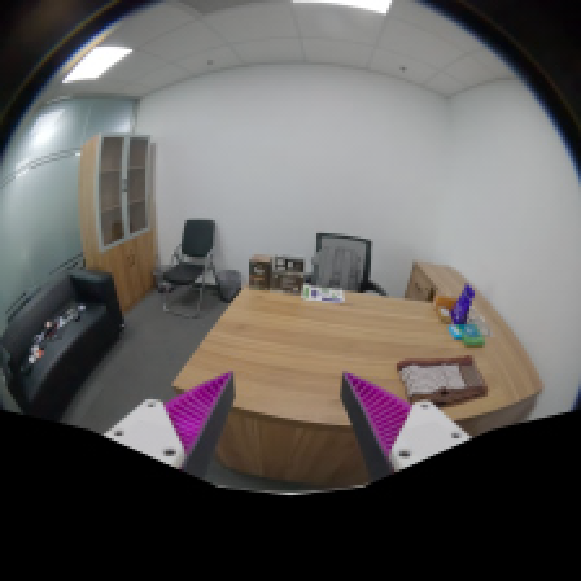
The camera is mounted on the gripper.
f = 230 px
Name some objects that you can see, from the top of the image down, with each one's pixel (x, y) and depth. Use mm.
- black office chair: [193, 258], 2363 mm
- black office chair: [341, 260], 1490 mm
- brown cardboard box: [260, 265], 1009 mm
- brown cardboard box: [281, 281], 1028 mm
- gray trash bin: [229, 284], 2242 mm
- wooden cabinet: [421, 286], 1522 mm
- green packet: [470, 335], 754 mm
- brown fabric basket: [470, 367], 597 mm

